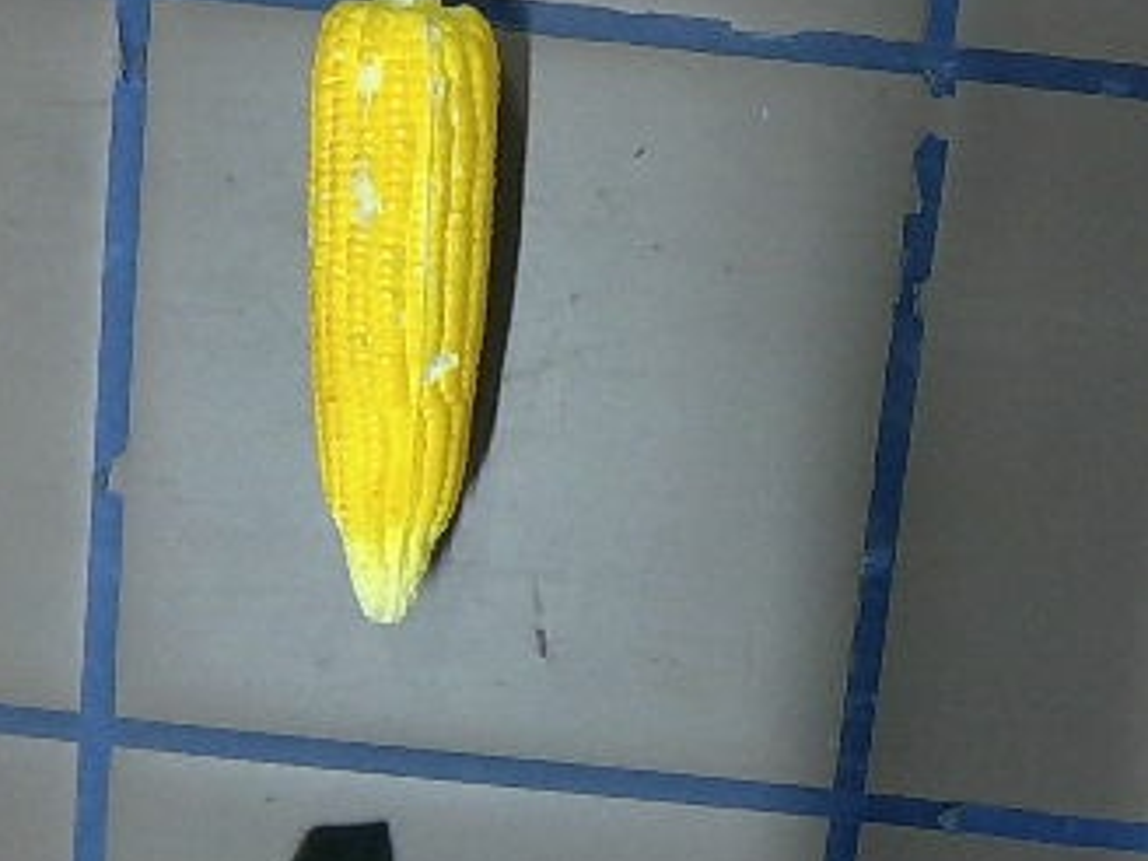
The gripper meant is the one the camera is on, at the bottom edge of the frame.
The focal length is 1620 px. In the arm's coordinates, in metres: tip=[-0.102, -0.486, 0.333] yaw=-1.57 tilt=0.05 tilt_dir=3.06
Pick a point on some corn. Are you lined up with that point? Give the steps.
Corn: at (404, 99)
Spot straight below the gripper: (797, 290)
Error right in the image ≈ -0.108 m
Error up in the image ≈ 0.062 m
Image right, in the arm's axes = (cos(yaw), sin(yaw)) = (cos(-1.57), sin(-1.57)) = (0.001, -1.000)
Image up, in the arm's axes = (-sin(yaw), cos(yaw)) = (1.000, 0.001)
Move = error right × image right + error up × image up = -0.108 × (0.001, -1.000) + 0.062 × (1.000, 0.001) = (0.062, 0.108) m
Target = tip + move = (-0.102, -0.486) + (0.062, 0.108) = (-0.040, -0.378) m
Length of the move = √(0.062² + 0.108²) = 0.125 m
Lined up (within 0.02 m)? 0.125 ≥ 0.02, so no
